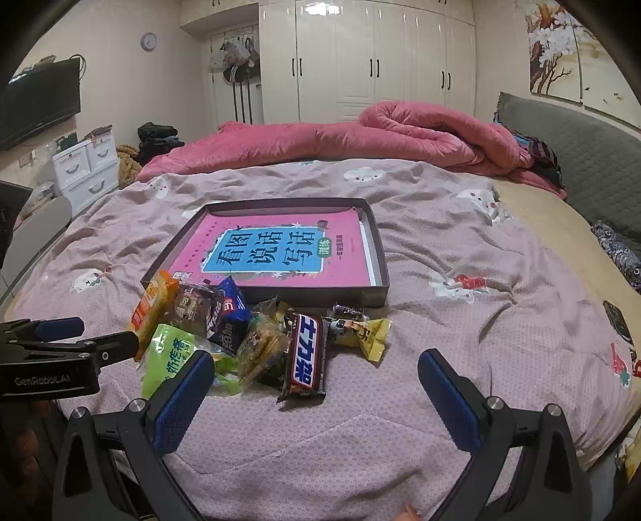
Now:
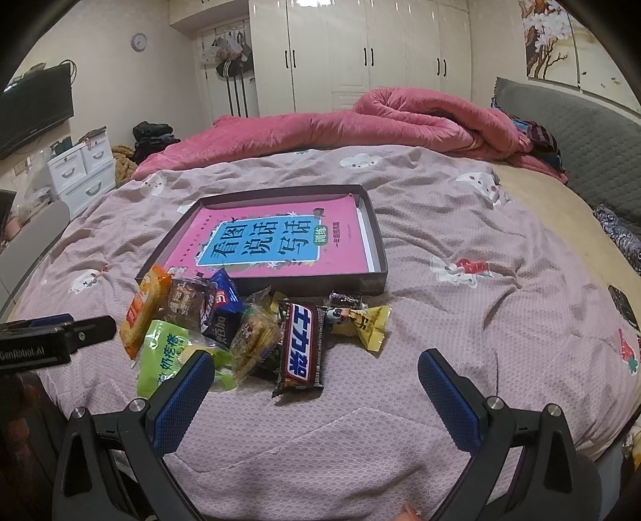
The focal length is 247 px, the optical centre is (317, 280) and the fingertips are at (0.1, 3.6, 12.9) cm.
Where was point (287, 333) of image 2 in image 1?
[294, 342]
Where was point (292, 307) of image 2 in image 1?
[298, 317]
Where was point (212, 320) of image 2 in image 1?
[218, 326]
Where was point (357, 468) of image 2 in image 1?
[357, 472]
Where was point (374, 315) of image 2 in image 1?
[375, 327]
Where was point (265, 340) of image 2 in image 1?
[272, 348]
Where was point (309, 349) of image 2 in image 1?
[314, 357]
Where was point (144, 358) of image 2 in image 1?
[149, 361]
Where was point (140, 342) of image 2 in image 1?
[146, 345]
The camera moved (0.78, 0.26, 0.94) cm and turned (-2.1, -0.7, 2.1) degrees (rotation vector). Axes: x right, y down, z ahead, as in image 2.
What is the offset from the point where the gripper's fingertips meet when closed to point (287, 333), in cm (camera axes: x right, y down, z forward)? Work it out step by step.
Same point in image 1: (294, 342)
Lens distortion: small
With the camera's turn undone = (294, 342) rotated by (2.1, 0.7, -2.1) degrees = (299, 333)
Disparity in x = 299 - 287 = 12 px
Pixels from centre = 299 - 317 = -18 px
Depth = (focal length · move right - pixels from centre · move ahead) / disparity = (247 · 0.78 - (-18) · 0.94) / 12 = (192.66 - (-16.92)) / 12 = 209.58 / 12 = 17.5 cm
Right of the camera ≈ -2.2 cm
Down from the camera ≈ 3.9 cm
From the fingertips = (right, down, depth) - fingertips = (-2.2, 3.9, 17.5) - (0.1, 3.6, 12.9) = (-2.3, 0.3, 4.6) cm
Between the fingers? no
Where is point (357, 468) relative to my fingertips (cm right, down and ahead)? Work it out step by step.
Same point in image 1: (357, 472)
Lens distortion: too large to triangulate
Depth by eye ≈ 12.9 cm
Right of the camera ≈ 2.7 cm
Down from the camera ≈ 12.7 cm
From the fingertips = (right, down, depth) - fingertips = (2.7, 12.7, 12.9) - (0.1, 3.6, 12.9) = (2.6, 9.1, 0.0) cm
Between the fingers? no
